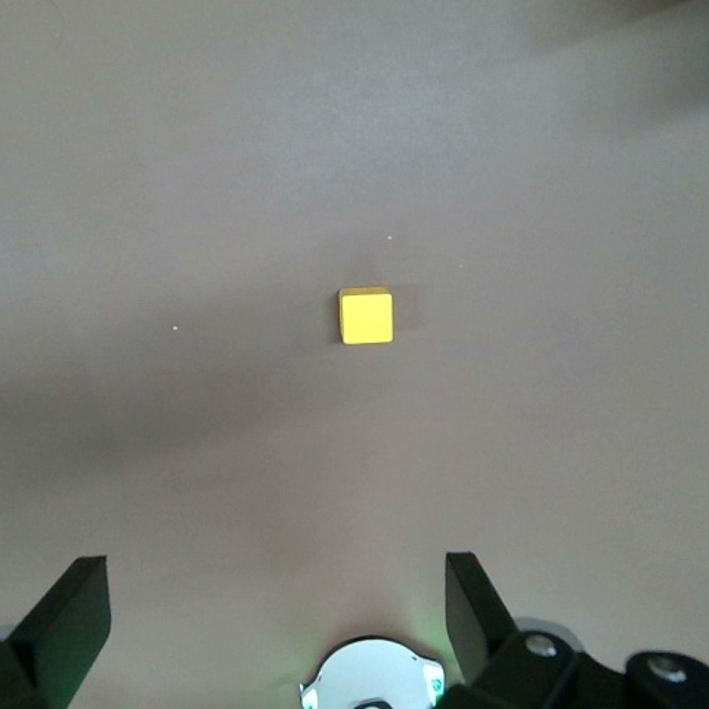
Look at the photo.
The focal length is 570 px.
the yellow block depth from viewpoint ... 566 mm
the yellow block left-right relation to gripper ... right
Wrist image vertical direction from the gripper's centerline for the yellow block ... up
